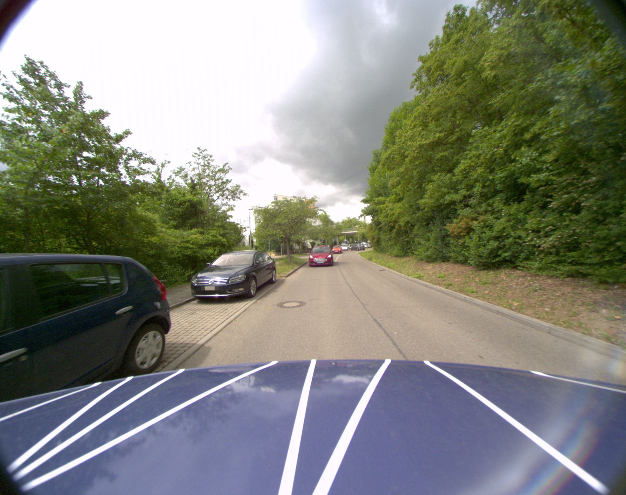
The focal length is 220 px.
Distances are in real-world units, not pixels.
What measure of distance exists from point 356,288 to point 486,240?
4345 mm

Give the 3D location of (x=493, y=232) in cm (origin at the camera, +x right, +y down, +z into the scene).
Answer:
(531, -51, 652)

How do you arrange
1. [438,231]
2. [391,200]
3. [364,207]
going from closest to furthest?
1. [438,231]
2. [391,200]
3. [364,207]

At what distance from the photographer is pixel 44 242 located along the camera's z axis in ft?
19.0

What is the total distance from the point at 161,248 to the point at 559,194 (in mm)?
13141

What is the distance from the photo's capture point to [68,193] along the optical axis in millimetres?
5481

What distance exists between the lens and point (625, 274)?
396 centimetres

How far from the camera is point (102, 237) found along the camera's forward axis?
23.7 feet

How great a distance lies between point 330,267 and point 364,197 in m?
9.92

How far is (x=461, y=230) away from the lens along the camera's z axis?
24.1ft

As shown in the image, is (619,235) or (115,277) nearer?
(115,277)

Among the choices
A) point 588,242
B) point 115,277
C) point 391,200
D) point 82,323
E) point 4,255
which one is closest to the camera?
point 82,323

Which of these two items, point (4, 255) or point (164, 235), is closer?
point (4, 255)

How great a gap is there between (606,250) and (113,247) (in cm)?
1287

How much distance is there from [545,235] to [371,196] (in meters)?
15.1

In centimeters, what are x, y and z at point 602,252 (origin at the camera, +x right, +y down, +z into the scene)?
(544, 5, 415)

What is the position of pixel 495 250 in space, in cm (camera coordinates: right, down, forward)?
(516, 2, 624)

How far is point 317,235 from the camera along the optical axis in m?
39.8

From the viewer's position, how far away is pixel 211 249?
14.5 metres

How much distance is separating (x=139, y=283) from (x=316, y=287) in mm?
6720

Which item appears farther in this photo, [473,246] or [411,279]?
[411,279]

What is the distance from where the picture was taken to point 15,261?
19.0 feet

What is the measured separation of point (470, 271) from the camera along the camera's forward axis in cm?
755
